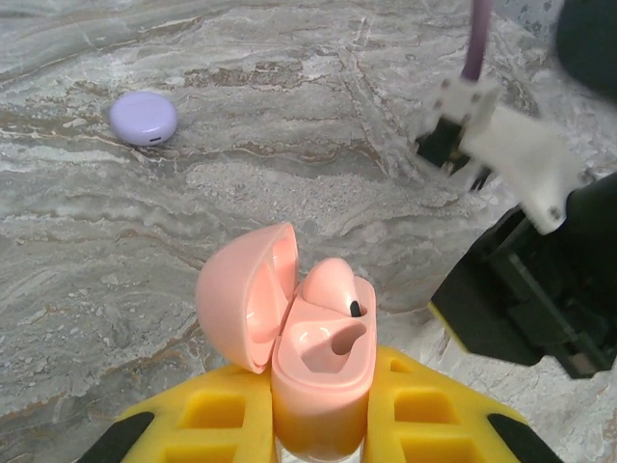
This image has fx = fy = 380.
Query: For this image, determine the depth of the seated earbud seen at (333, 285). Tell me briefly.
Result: 8.8 cm or so.
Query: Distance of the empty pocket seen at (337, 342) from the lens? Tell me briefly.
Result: 8.2 cm from the camera.
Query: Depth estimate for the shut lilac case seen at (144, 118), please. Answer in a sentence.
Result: The depth is 28.6 cm.
